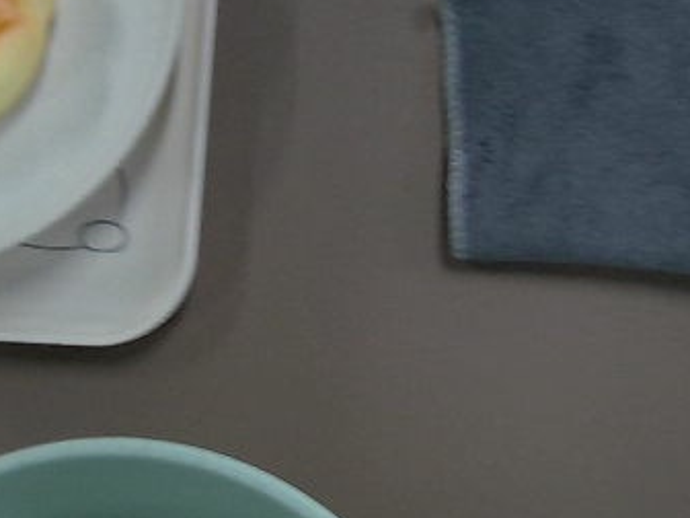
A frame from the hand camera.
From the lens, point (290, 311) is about 0.359 m away.
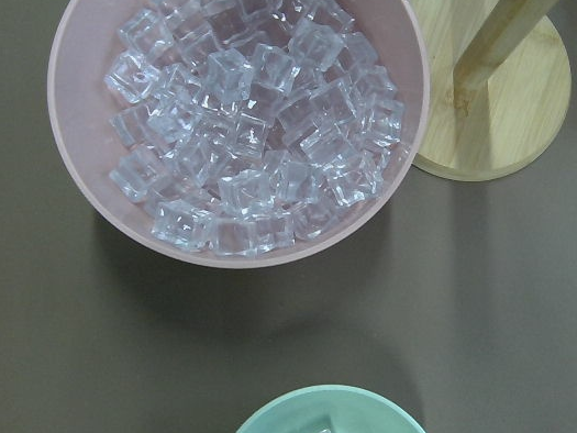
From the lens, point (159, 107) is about 0.319 m away.
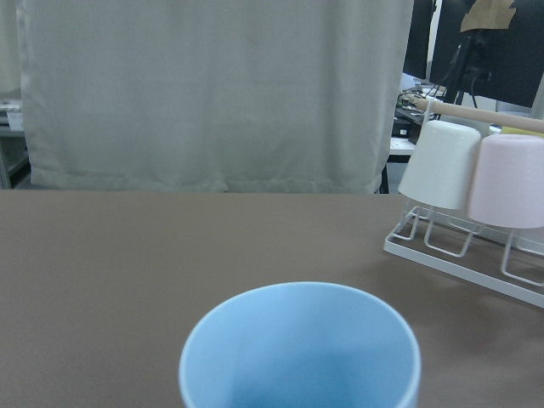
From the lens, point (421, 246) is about 0.502 m away.
